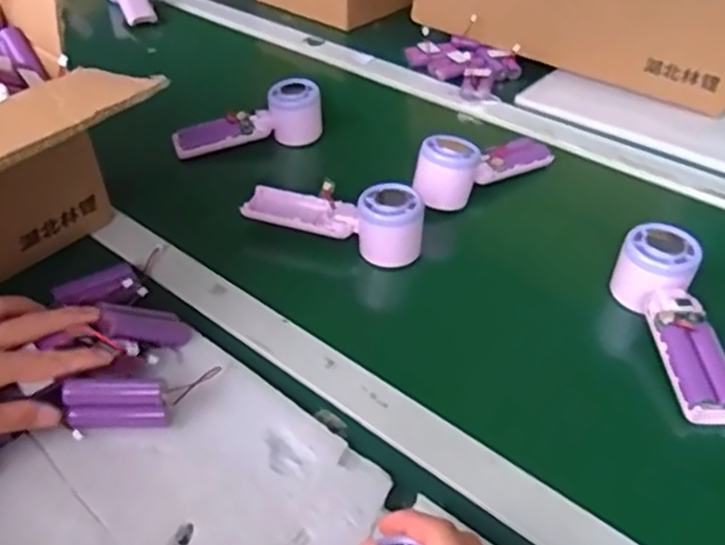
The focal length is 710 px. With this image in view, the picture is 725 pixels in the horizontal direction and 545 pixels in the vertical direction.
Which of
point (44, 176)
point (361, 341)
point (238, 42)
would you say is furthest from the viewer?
point (238, 42)

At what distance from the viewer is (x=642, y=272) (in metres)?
0.579

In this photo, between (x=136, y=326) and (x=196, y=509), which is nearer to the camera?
(x=196, y=509)

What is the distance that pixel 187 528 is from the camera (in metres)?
0.417

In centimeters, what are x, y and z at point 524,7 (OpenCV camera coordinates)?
(19.5, -32.1, 88.3)

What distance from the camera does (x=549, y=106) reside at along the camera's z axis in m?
0.858

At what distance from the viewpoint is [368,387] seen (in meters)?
0.516

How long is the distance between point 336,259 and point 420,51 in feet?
1.228

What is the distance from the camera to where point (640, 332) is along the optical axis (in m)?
0.586

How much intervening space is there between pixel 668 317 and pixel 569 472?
14.5 cm

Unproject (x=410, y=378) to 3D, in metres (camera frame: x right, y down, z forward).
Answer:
(0.041, 0.094, 0.633)

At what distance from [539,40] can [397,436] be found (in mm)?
603

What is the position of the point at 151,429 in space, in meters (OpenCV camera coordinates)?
(-0.142, 0.106, 0.463)

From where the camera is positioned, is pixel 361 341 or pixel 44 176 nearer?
pixel 44 176

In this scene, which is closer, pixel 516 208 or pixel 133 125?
pixel 516 208

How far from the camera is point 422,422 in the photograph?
1.622ft

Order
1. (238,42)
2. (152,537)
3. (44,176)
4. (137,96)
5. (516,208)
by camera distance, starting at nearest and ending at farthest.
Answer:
(152,537)
(137,96)
(44,176)
(516,208)
(238,42)

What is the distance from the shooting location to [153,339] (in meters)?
0.507

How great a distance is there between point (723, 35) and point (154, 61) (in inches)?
30.37

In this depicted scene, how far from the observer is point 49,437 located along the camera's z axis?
44.9 centimetres

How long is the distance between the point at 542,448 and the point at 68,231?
44.8cm

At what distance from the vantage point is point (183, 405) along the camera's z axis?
478mm

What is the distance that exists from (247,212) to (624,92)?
49.4 cm
